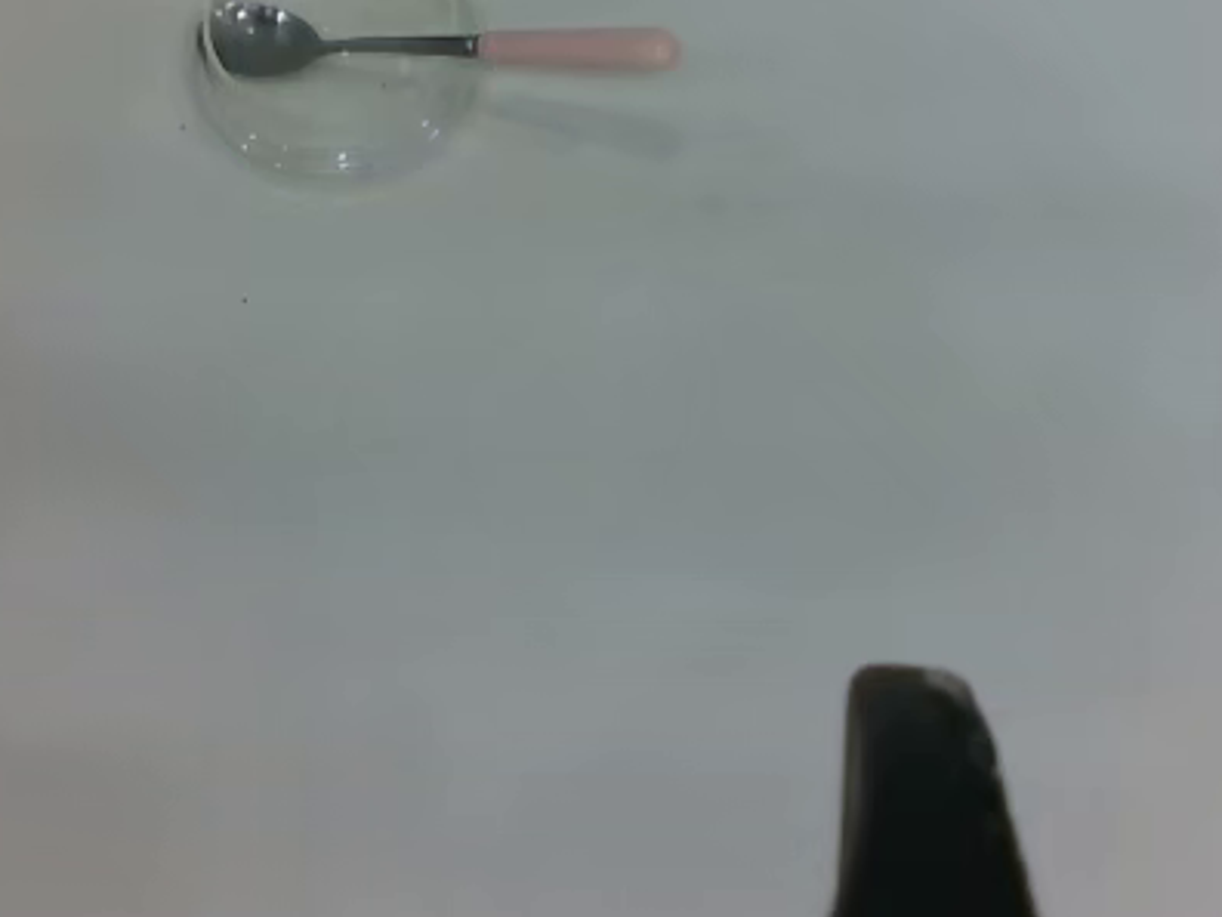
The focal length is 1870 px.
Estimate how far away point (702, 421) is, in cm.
50.5
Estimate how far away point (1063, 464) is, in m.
0.500
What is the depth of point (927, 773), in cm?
10.8
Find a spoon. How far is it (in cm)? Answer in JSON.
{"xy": [257, 38], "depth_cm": 55.6}
